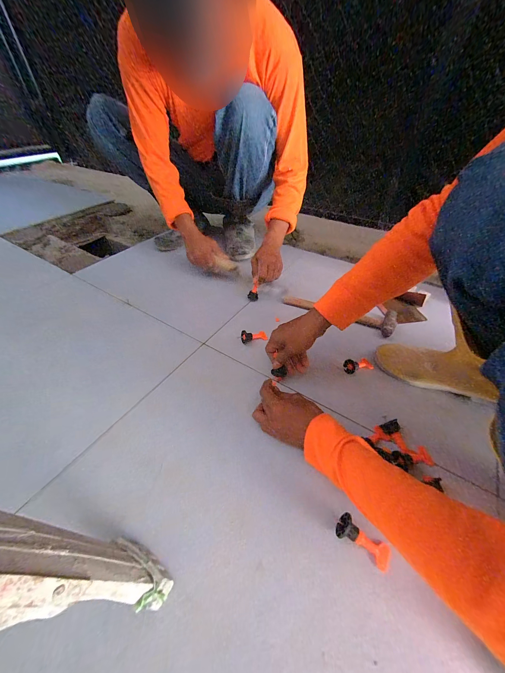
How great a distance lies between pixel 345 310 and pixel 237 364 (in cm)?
26.0

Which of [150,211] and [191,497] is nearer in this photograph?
[191,497]

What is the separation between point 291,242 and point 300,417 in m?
0.943

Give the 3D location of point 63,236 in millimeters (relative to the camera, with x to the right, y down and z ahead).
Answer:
(-931, -494, 1237)

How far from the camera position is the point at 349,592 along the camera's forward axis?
1.032 feet

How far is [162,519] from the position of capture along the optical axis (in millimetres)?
363

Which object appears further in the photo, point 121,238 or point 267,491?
point 121,238

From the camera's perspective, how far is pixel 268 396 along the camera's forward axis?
462 millimetres

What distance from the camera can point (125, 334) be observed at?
0.645m

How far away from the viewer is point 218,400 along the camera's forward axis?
513 millimetres

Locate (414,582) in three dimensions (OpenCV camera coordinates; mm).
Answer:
(201, 306, 313)

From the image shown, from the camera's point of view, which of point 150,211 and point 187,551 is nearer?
point 187,551

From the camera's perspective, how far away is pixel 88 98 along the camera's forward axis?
2.163ft

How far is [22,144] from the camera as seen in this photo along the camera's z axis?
1842 mm

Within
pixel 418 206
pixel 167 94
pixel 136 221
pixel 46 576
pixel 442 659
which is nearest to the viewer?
pixel 46 576

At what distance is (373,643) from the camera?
0.945ft

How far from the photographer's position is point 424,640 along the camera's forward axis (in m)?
0.286

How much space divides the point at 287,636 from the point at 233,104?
38.84 inches

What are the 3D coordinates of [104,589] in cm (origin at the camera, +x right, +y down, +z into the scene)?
(-14.1, 24.0, 23.9)

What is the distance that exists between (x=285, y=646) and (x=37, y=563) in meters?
0.286

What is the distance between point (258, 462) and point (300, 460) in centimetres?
7.1

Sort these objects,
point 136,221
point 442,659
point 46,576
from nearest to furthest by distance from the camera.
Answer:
point 46,576
point 442,659
point 136,221

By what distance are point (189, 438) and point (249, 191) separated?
74.9 cm
